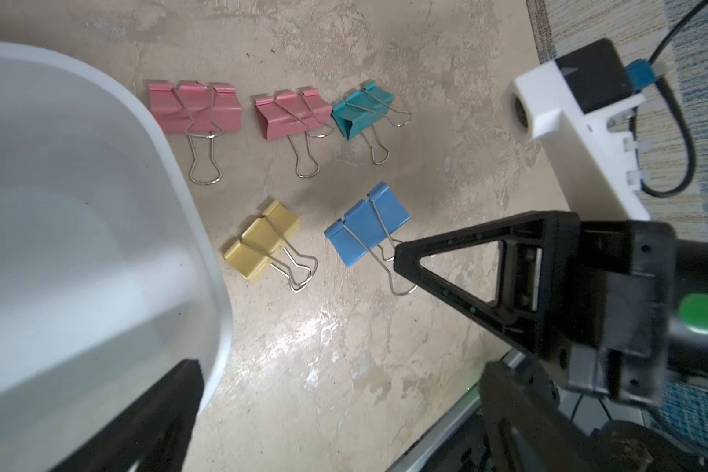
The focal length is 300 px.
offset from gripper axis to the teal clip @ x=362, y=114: 1.3 cm right, 4.4 cm up
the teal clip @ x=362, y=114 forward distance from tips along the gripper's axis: 17.7 cm
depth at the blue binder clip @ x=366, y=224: 20.4 cm
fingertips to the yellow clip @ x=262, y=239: 12.0 cm
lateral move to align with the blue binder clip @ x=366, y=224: 1.5 cm right
